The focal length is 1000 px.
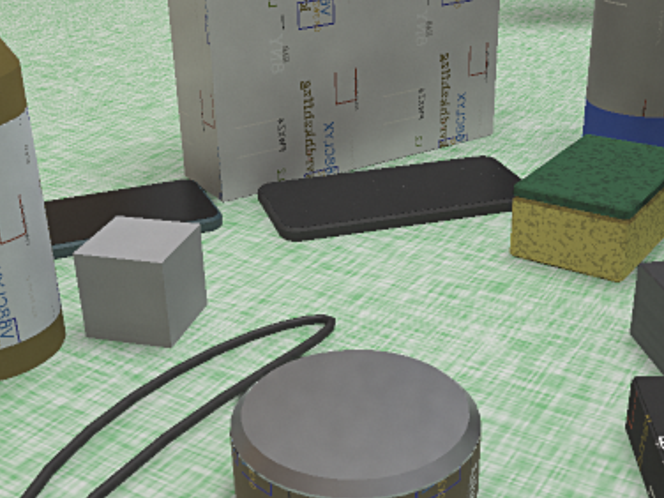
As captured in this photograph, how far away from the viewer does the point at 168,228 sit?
458mm

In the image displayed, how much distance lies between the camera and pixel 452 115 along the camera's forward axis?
2.192 feet

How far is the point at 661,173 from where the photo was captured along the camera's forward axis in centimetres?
51.1

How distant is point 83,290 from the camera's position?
0.444 m

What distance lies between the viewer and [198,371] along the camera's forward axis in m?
0.426

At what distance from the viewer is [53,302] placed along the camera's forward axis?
43.8 cm

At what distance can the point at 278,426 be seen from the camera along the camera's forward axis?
0.328 meters

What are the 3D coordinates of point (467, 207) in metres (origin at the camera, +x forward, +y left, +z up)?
(0.562, -0.076, 0.023)

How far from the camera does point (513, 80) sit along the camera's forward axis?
81.6 centimetres

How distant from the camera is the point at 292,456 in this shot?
31.3cm
